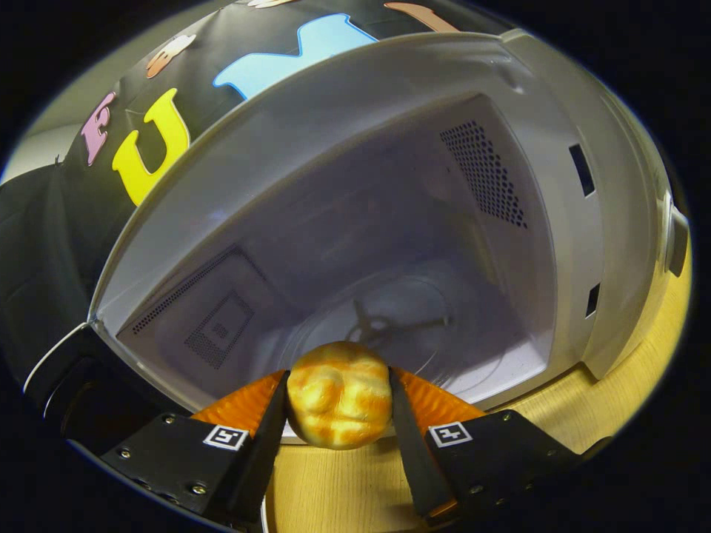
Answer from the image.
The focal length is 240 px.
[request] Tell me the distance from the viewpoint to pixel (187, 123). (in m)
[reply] 0.343 m
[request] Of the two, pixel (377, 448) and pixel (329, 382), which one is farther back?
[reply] Pixel (377, 448)
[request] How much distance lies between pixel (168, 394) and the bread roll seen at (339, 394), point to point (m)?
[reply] 0.136 m
